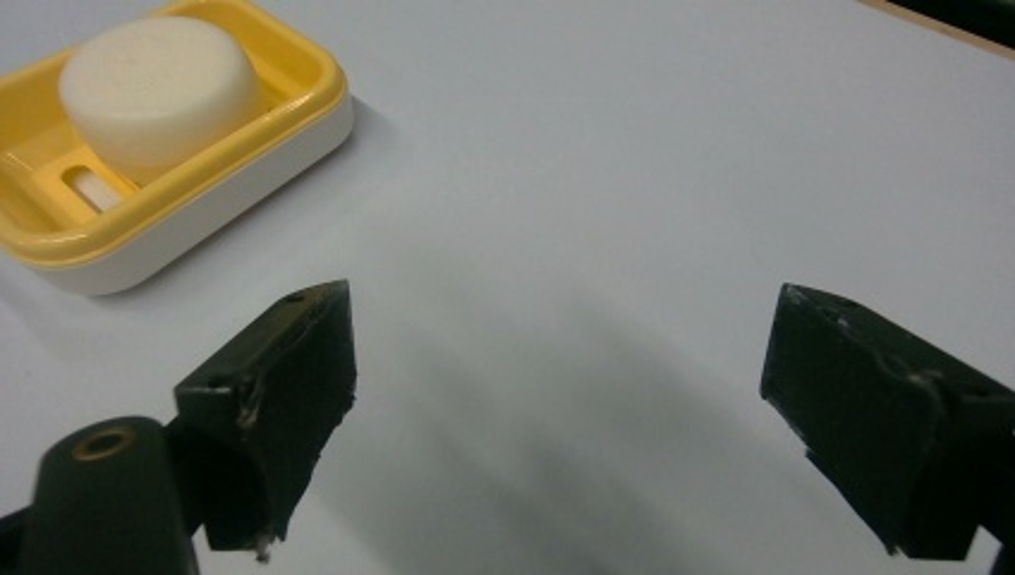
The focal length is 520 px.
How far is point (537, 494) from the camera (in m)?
0.167
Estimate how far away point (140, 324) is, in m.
0.187
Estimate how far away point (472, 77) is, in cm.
27.2
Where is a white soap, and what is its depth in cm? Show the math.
Pixel: (159, 92)
Opposite edges: (81, 134), (235, 41)
Size in pixels = sqrt((235 - 81)**2 + (134 - 41)**2) = 180 px
Actual size ~ 6.3 cm
Depth = focal length * actual size / size in pixels = 520 * 6.3 / 180 = 18.2 cm
